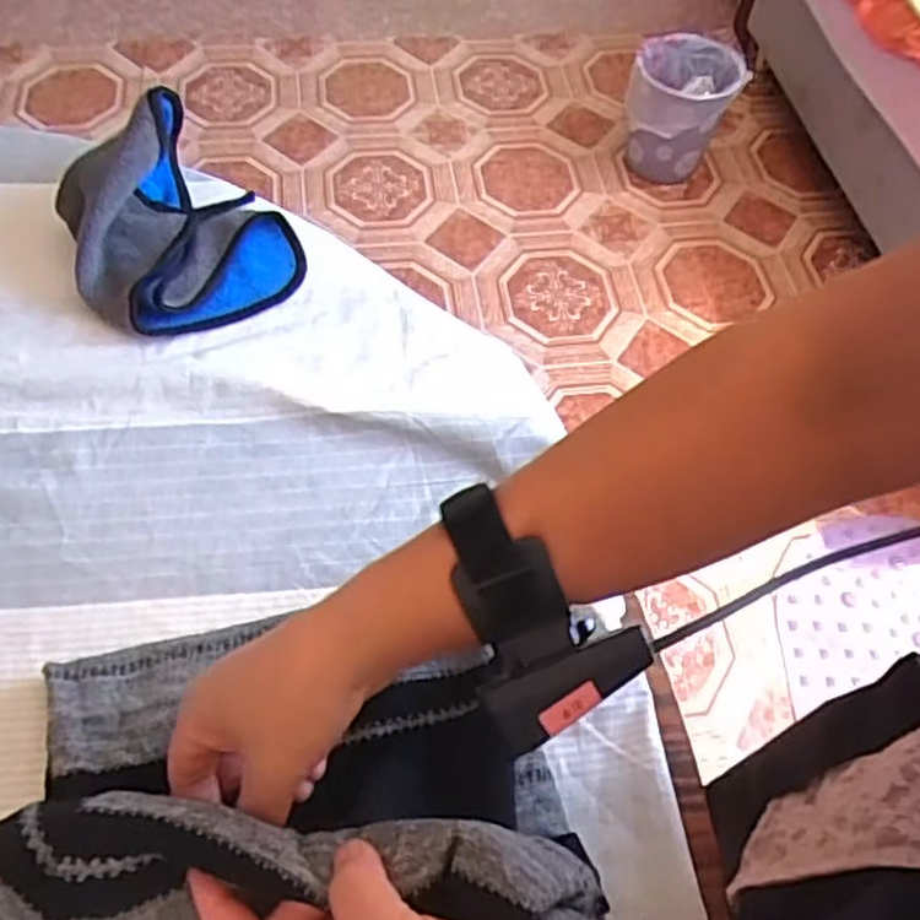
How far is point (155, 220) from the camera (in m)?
0.524
